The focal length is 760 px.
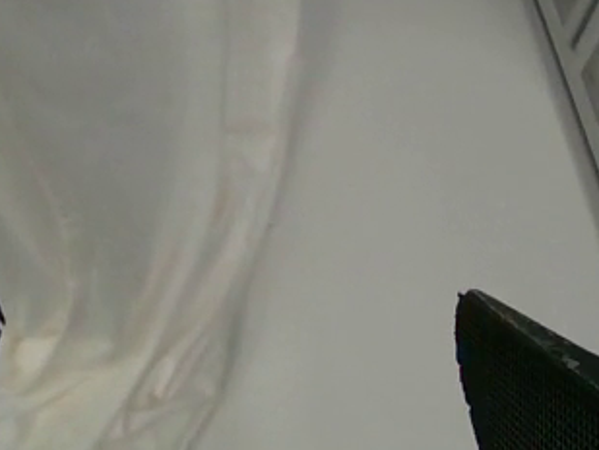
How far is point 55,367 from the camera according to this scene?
15.93 inches

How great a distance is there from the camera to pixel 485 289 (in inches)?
19.70

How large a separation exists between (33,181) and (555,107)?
410 millimetres

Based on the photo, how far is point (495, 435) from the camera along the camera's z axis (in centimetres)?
13.3

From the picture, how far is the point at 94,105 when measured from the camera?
29.3 centimetres

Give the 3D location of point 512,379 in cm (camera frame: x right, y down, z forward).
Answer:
(3.4, 2.4, 12.5)

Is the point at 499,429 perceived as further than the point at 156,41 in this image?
No

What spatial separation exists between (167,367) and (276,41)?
0.687ft

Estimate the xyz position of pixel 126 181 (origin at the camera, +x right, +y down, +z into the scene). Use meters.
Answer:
(-0.080, -0.020, 0.344)

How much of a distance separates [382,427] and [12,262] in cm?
24.9

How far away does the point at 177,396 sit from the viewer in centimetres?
43.5

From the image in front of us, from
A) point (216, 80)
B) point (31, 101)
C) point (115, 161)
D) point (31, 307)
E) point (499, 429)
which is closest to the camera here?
point (499, 429)

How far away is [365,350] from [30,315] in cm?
20.8

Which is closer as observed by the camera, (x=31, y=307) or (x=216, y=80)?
(x=31, y=307)

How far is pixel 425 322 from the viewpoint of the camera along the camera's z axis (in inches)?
19.28

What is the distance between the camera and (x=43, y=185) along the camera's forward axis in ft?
0.917

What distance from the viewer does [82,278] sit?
1.121 ft

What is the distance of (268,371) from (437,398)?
10.3cm

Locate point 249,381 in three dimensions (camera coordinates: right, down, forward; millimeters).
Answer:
(-32, 96, 470)

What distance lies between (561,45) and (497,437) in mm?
473

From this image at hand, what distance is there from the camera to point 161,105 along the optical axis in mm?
369

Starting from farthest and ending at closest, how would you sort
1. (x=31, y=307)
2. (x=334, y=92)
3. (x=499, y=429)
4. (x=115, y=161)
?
(x=334, y=92) > (x=31, y=307) > (x=115, y=161) > (x=499, y=429)

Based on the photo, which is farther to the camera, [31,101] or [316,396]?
[316,396]
